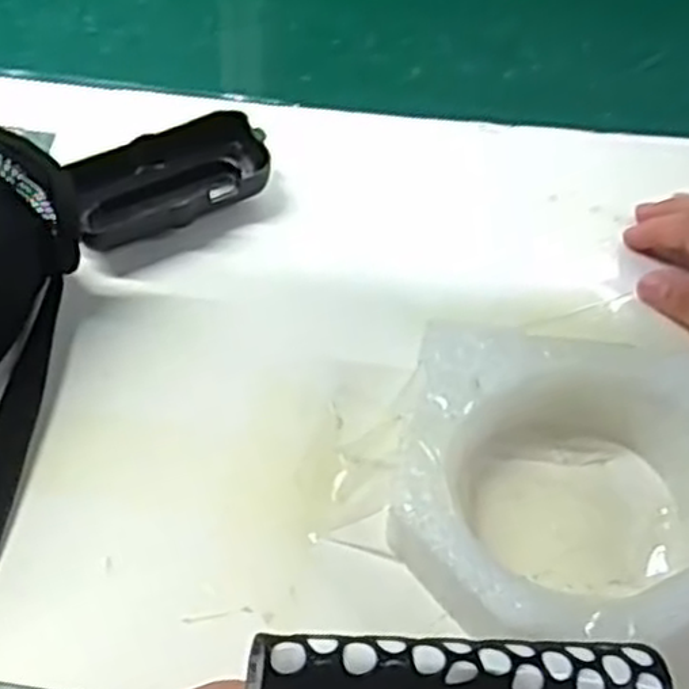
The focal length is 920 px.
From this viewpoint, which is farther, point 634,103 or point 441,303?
point 634,103

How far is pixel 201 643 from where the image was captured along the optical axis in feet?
1.17

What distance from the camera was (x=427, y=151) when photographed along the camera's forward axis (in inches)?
21.07

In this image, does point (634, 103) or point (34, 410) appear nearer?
point (34, 410)

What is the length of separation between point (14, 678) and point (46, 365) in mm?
148

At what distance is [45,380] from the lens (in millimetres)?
423

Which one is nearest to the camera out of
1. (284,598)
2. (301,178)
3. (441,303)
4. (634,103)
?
(284,598)

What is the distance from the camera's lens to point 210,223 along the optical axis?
0.50 metres

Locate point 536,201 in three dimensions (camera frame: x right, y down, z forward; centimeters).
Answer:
(9.7, -7.0, 51.3)

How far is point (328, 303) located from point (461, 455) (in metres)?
0.12

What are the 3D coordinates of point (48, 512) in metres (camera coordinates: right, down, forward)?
(-0.130, 0.073, 0.390)

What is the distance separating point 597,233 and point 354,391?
160 mm

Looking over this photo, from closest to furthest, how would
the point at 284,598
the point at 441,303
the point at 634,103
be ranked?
the point at 284,598, the point at 441,303, the point at 634,103

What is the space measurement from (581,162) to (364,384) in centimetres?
18.6

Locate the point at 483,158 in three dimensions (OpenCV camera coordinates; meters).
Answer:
(0.072, -0.096, 0.531)

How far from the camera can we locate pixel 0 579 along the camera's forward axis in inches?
14.62

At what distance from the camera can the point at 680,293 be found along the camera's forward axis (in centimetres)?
45.7

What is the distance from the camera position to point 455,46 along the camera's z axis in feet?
1.95

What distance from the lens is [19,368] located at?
1.413 feet

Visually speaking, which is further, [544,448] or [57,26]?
[57,26]

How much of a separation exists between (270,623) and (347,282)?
0.18m

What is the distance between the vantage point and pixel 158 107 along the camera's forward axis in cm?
53.9

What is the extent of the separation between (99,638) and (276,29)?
0.40 m
